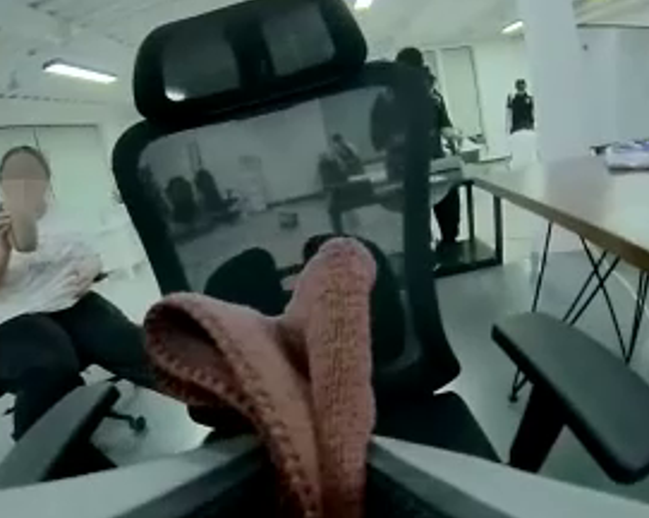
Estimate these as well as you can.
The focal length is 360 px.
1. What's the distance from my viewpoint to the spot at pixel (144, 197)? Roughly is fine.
I'd estimate 0.56 m.
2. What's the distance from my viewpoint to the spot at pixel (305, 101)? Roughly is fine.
I'd estimate 0.53 m.
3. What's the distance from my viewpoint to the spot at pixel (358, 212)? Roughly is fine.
I'd estimate 0.54 m.
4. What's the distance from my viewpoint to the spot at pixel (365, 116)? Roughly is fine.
I'd estimate 0.52 m.
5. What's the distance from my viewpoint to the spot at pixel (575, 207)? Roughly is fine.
I'd estimate 0.51 m.
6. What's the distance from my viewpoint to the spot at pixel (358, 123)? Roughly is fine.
I'd estimate 0.53 m.
